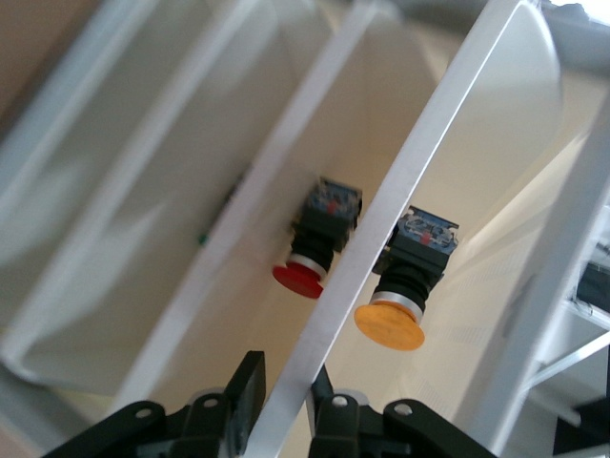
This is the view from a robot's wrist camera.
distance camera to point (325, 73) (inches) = 7.4
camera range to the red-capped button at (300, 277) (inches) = 9.2
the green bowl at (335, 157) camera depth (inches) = no green bowl in view
